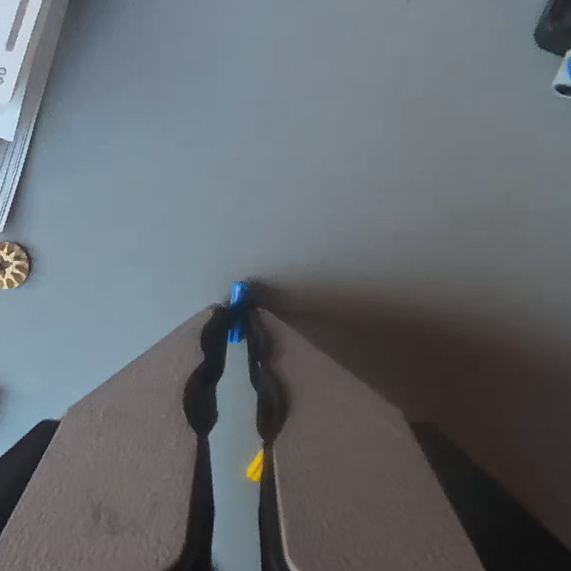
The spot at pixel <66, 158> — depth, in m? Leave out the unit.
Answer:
0.155
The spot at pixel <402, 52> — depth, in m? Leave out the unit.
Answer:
0.155
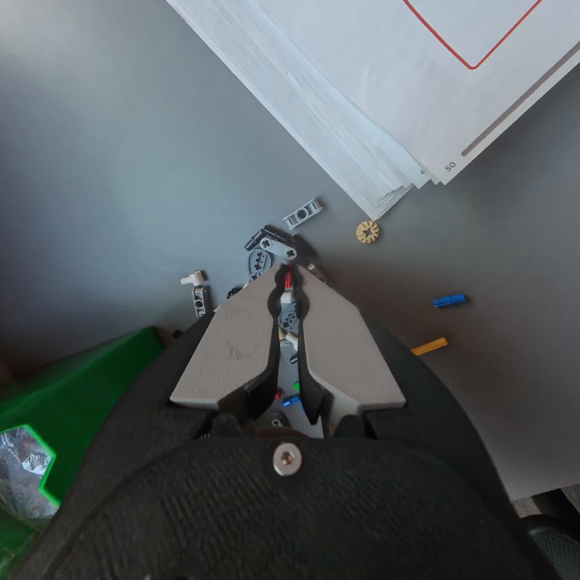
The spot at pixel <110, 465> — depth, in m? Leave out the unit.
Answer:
0.052
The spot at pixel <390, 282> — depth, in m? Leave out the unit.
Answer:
0.152
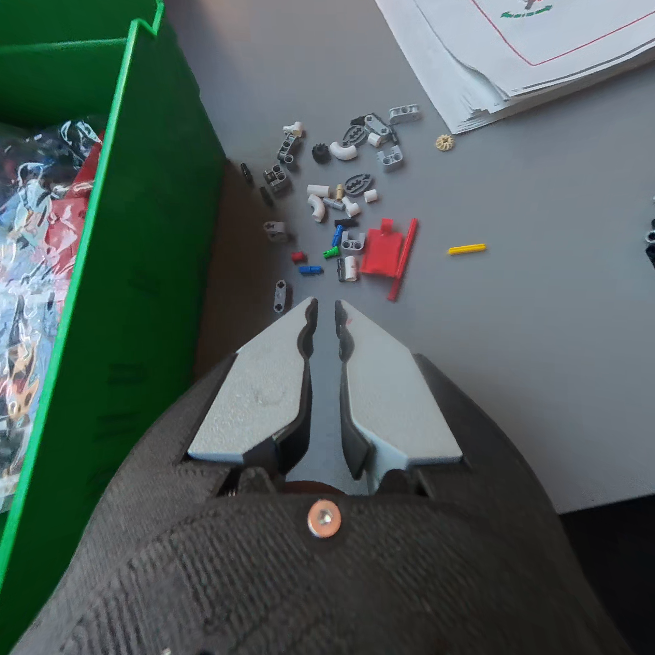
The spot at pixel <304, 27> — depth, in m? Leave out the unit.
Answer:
0.244
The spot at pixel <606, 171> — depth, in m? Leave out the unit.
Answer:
0.191
